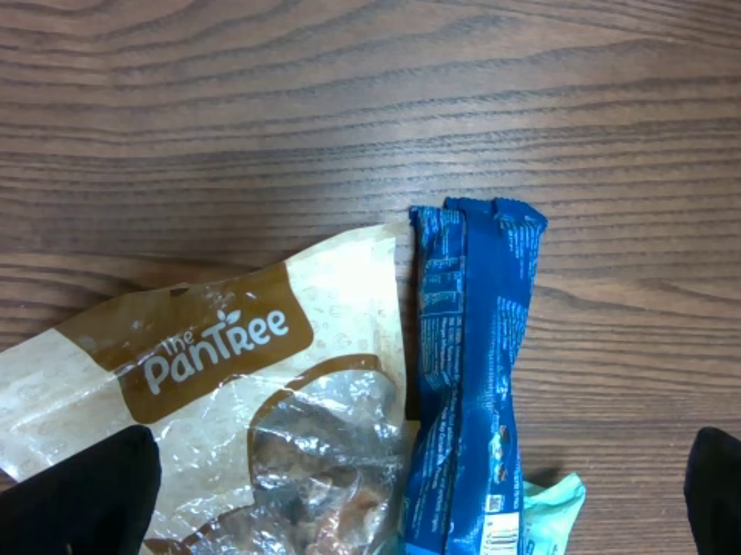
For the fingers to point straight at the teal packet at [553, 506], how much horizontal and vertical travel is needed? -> Right: 6.5 cm, down: 12.7 cm.
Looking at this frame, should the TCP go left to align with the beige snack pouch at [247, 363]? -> Yes.
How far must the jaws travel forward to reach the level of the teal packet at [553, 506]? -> 9.3 cm.
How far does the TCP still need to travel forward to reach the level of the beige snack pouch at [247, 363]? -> 8.2 cm.
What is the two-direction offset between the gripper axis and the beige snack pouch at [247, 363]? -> Left: 6.2 cm, down: 3.7 cm.
